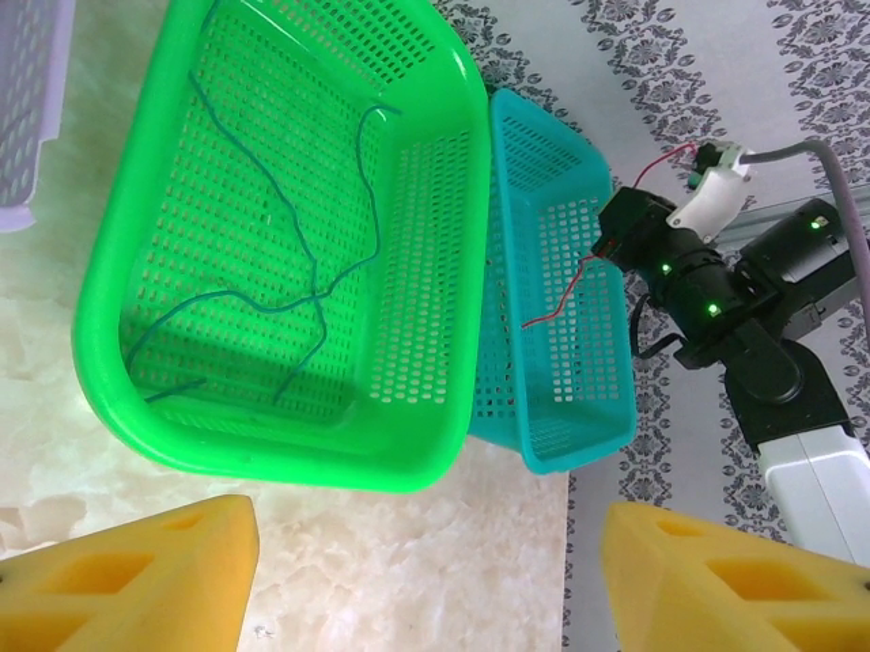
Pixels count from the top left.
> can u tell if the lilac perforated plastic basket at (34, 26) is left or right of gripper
Left.
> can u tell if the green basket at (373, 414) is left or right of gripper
Left.
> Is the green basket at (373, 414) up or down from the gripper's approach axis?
Down.
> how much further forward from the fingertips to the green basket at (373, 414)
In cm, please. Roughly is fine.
Roughly 28 centimeters.
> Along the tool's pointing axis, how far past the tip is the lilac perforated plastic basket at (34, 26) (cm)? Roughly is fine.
Roughly 22 centimeters.
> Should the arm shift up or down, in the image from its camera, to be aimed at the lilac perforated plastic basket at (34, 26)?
Up.
